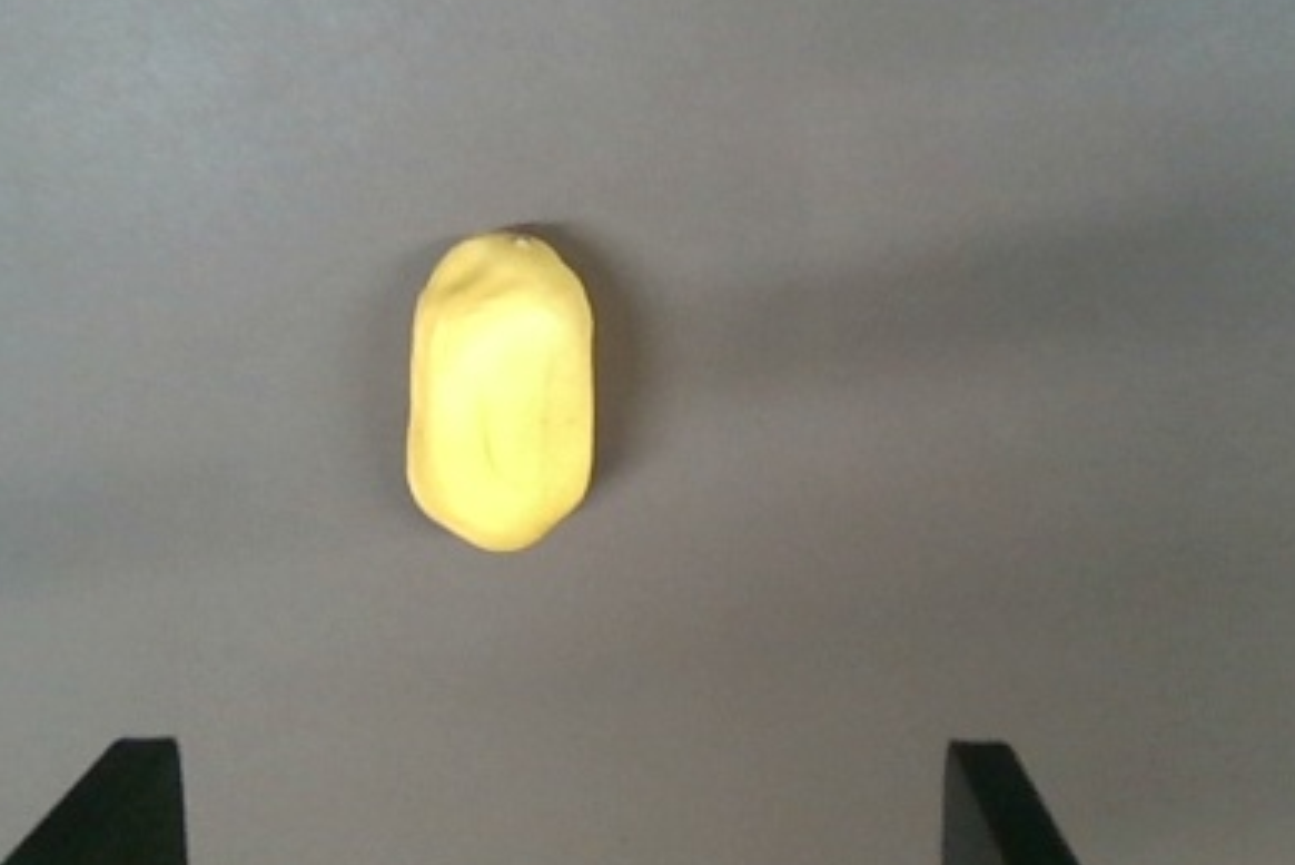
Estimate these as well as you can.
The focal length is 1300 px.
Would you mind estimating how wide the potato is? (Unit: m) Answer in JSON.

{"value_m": 0.052}

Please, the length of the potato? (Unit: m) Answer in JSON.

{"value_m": 0.090}

